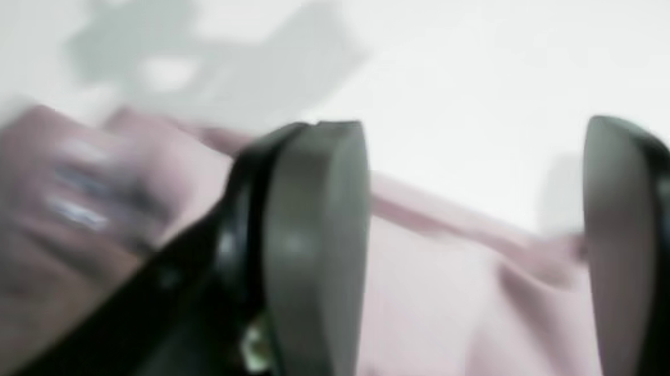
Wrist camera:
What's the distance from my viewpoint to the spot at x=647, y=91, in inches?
9.4 in
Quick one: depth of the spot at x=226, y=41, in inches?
12.1 in
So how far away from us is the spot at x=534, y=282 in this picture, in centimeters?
23.7 cm
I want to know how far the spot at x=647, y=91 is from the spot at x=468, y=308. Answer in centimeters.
10.2 cm
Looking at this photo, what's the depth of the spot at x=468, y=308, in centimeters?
24.2 cm
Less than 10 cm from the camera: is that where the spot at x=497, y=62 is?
No
